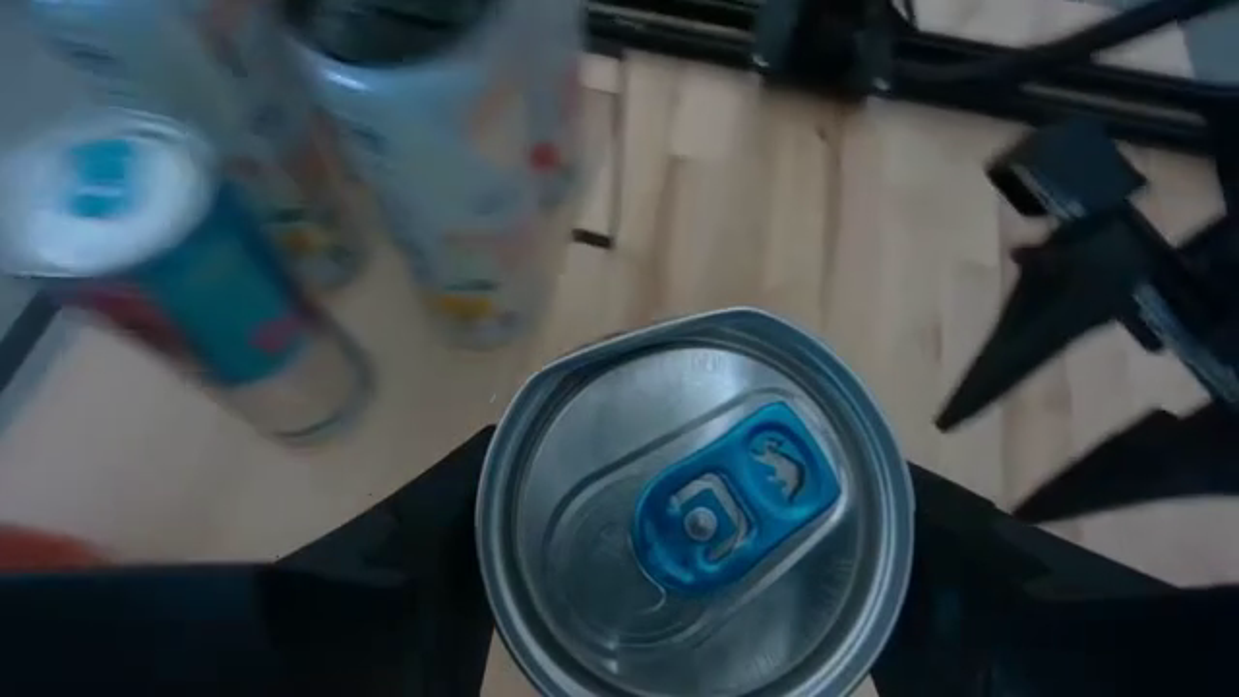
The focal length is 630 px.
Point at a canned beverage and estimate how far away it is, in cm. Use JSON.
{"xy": [694, 494], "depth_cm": 7.8}
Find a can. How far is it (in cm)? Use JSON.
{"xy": [186, 59], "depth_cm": 17.8}
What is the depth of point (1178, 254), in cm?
21.1
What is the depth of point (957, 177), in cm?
53.4
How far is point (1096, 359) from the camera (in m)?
0.465
